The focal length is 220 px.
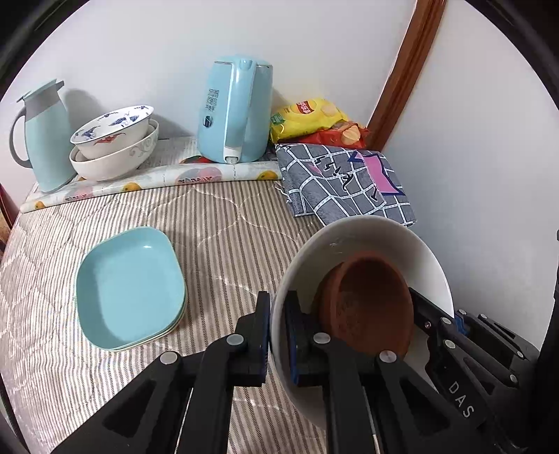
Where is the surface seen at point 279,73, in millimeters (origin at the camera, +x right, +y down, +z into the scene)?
(7, -389, 381)

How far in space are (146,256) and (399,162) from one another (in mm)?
649

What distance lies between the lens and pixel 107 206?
28.0 centimetres

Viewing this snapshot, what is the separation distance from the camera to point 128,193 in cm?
30.5

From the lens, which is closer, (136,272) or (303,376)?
(303,376)

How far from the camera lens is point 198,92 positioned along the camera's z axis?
0.367 metres

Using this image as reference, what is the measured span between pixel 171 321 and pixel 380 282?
0.600 ft

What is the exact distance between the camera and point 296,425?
0.577 ft

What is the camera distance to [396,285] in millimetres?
120

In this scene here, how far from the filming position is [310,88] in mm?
429

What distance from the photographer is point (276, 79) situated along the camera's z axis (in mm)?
394

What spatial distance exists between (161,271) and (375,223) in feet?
0.772

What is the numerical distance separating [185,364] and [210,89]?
0.392m

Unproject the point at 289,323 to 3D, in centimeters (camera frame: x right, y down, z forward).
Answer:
(0.6, 3.5, 8.8)

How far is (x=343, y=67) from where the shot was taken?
387mm

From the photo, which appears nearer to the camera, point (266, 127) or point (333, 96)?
point (266, 127)

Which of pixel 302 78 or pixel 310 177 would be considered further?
pixel 302 78

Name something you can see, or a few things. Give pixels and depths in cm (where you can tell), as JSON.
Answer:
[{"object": "folded checked cloth", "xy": [345, 182], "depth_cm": 37.0}, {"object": "wall", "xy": [471, 175]}, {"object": "blue jug", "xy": [42, 136]}, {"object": "large white bowl", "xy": [363, 238], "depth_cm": 12.9}, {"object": "fruit-print mat", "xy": [157, 178], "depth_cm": 31.1}, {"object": "blue kettle", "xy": [234, 111], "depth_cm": 25.7}]
